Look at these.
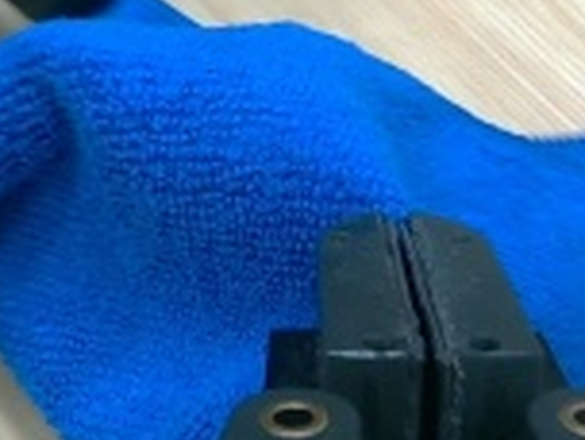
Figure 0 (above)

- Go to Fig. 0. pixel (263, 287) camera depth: 14.0 cm
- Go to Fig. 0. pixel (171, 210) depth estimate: 13.6 cm
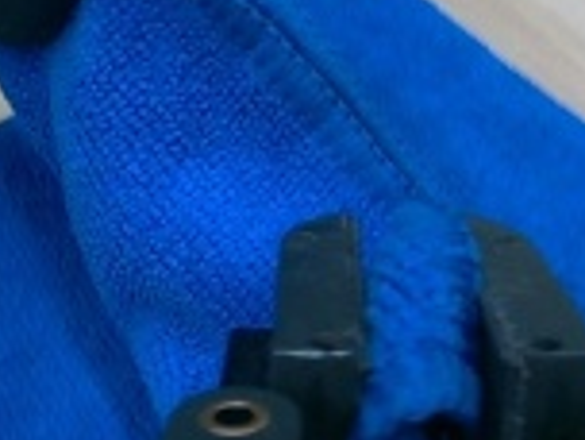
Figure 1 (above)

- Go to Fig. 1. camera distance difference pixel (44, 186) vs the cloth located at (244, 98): 6.1 cm
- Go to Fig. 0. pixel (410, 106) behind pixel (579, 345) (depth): 3.5 cm
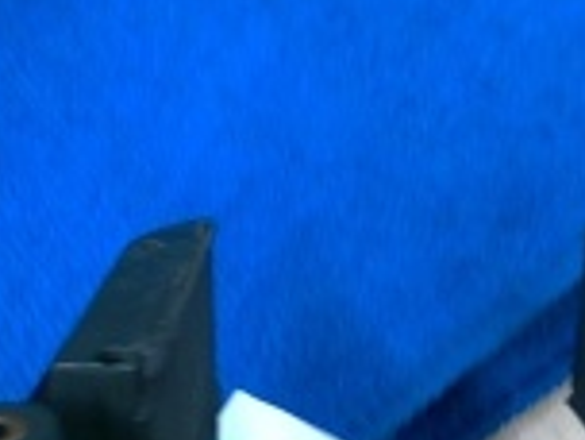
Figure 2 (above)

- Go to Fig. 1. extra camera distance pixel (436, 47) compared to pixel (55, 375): 3.5 cm
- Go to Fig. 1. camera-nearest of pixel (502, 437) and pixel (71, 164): pixel (502, 437)
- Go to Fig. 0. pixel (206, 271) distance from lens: 14.0 cm
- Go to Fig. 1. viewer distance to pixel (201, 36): 12.6 cm
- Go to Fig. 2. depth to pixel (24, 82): 14.7 cm
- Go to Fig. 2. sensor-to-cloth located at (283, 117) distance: 13.9 cm
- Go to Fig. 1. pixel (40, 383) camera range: 15.8 cm
